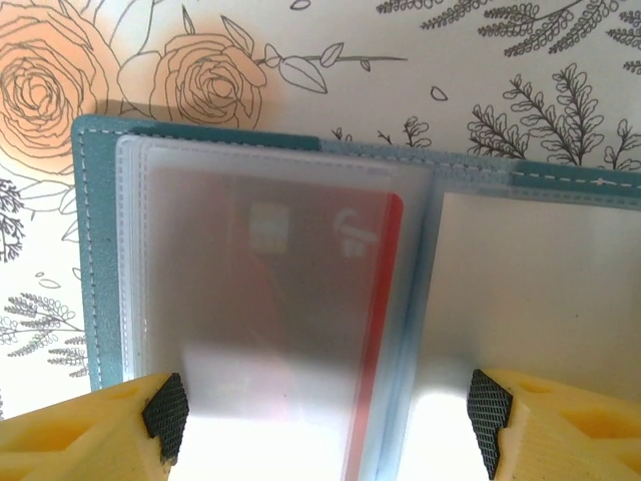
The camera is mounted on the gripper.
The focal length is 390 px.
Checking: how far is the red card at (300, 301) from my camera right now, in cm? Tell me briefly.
About 8.8 centimetres from the camera.

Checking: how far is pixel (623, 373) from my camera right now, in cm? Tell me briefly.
About 9.3 centimetres from the camera.

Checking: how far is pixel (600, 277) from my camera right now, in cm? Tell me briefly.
About 8.8 centimetres from the camera.

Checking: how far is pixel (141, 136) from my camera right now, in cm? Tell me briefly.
About 8.7 centimetres from the camera.

